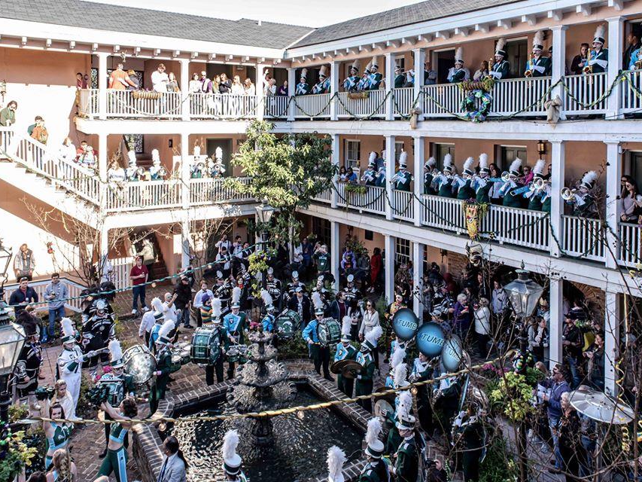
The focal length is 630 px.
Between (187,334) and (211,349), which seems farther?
(187,334)

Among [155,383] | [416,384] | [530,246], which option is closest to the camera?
[416,384]

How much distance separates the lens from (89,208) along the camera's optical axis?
1970 cm

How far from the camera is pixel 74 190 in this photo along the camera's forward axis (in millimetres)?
19489

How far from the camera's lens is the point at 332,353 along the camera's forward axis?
1481 cm

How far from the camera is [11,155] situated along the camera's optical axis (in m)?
18.7

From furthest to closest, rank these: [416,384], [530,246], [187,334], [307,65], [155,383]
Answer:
[307,65] → [187,334] → [530,246] → [155,383] → [416,384]

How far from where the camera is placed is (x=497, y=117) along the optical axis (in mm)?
15421

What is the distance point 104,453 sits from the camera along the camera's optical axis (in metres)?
11.4

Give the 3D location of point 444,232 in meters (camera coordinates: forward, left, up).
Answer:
(16.92, -3.31, 0.23)

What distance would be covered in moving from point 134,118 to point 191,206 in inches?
136

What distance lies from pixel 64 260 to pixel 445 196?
13.6 meters

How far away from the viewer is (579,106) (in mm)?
13473

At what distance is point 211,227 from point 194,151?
347 cm

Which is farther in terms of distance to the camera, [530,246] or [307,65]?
[307,65]

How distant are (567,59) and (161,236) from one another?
16018 millimetres

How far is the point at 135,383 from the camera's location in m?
11.5

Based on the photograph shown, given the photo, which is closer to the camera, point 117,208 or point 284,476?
point 284,476

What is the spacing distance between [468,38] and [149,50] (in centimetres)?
1098

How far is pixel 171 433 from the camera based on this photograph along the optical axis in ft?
38.0

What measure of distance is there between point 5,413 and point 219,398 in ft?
16.6

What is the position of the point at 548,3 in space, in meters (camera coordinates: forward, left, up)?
(13.58, -4.91, 5.13)

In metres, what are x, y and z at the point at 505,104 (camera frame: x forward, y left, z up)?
(15.28, -4.48, 3.32)
